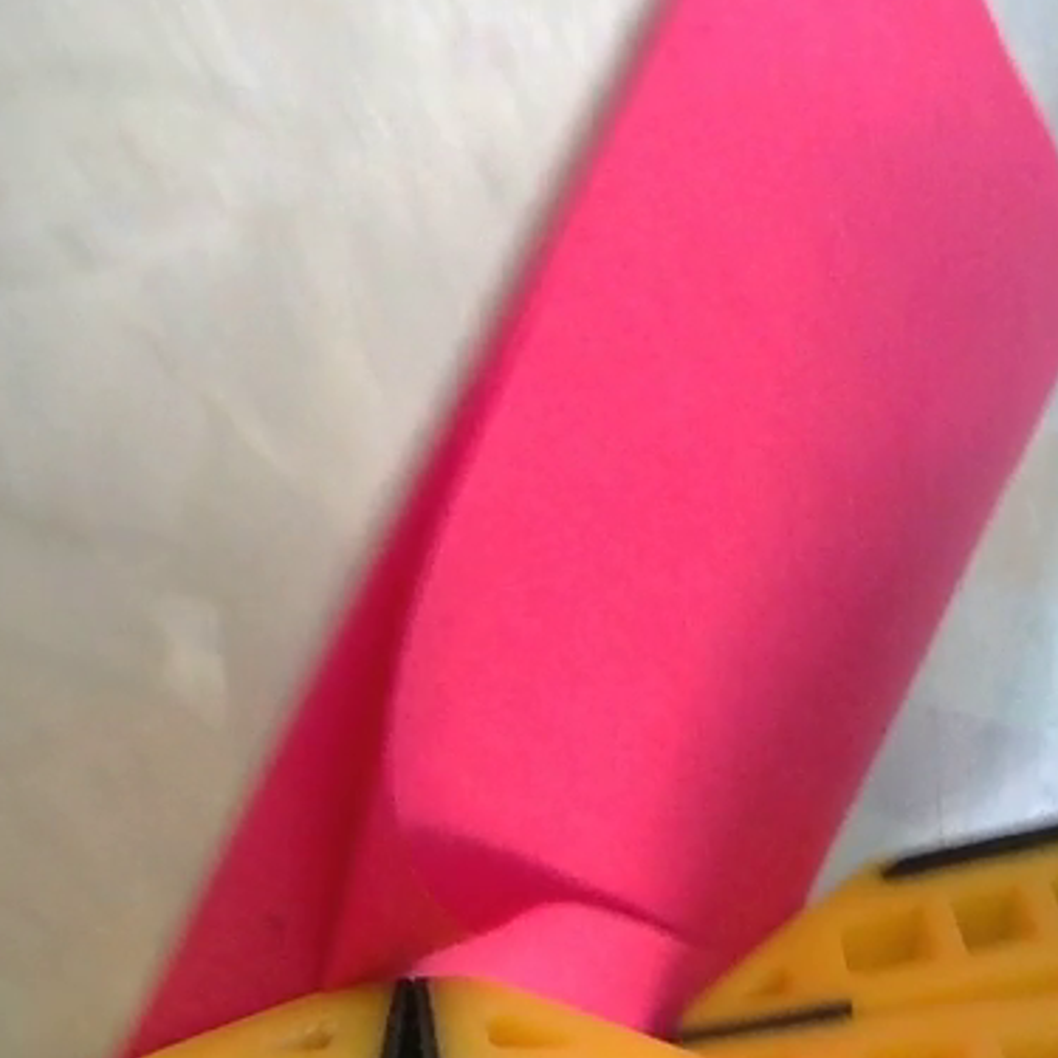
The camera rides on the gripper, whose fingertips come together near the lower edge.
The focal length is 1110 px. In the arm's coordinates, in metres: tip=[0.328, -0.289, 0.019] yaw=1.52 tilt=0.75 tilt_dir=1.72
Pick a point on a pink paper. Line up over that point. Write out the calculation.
Pink paper: at (591, 723)
Spot straight below the gripper: (393, 1023)
Error right in the image: about 0.023 m
Error up in the image: about 0.021 m
Image right, in the arm's axes = (cos(yaw), sin(yaw)) = (cos(1.52), sin(1.52)) = (0.051, 0.999)
Image up, in the arm's axes = (-sin(yaw), cos(yaw)) = (-0.999, 0.051)
Move = error right * image right + error up * image up = 0.023 * (0.051, 0.999) + 0.021 * (-0.999, 0.051) = (-0.020, 0.024) m
New position = tip + move = (0.328, -0.289) + (-0.020, 0.024) = (0.308, -0.265) m
Distance to move = sqrt((-0.020)^2 + 0.024^2) = 0.031 m
Lined up before the move (within 0.02 m)? 0.031 >= 0.02, so no
